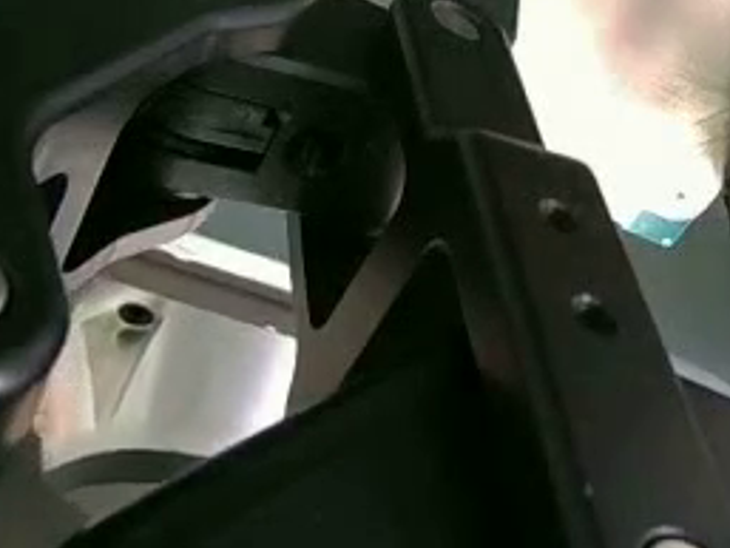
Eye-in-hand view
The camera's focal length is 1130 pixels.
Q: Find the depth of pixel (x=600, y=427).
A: Depth: 0.07 m.
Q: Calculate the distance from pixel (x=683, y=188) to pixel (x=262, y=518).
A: I get 0.10 m.
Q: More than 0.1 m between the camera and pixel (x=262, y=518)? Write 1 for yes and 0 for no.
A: 0
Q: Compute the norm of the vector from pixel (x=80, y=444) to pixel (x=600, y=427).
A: 0.38 m or so.
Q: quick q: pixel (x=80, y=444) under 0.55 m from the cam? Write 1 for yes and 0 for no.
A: 1
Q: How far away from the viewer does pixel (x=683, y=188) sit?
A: The depth is 0.15 m.
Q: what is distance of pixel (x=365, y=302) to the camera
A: It's roughly 0.10 m from the lens.
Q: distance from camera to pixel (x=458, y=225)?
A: 0.09 m from the camera.
